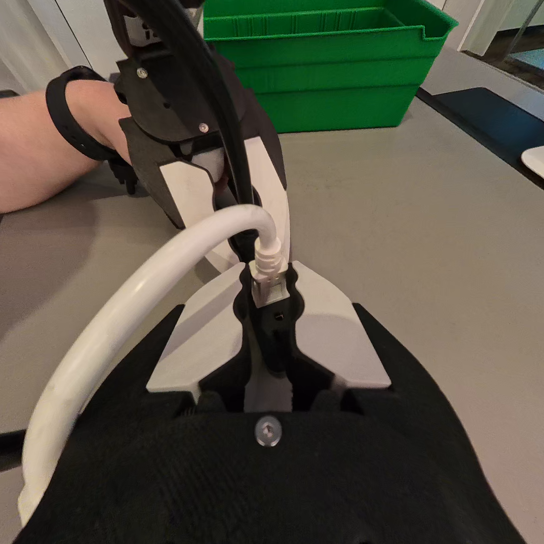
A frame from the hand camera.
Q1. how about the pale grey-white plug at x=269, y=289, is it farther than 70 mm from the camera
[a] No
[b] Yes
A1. b

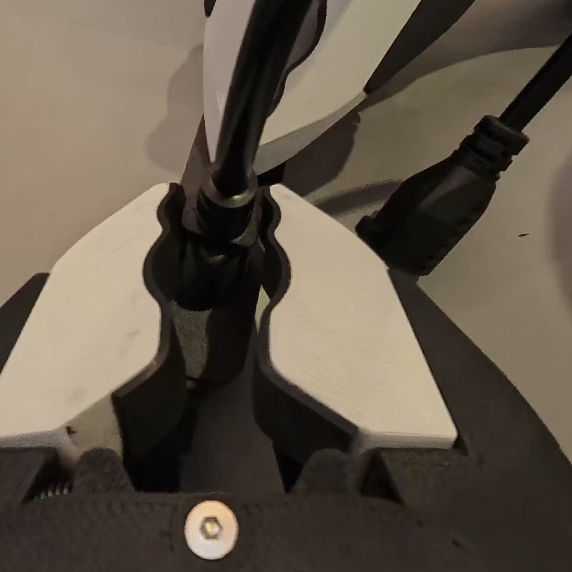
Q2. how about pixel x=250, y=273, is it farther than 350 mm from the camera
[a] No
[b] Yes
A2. a

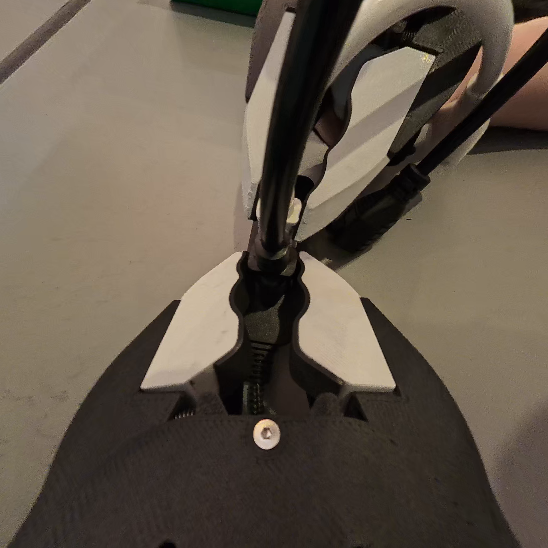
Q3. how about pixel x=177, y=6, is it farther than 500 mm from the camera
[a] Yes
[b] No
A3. b

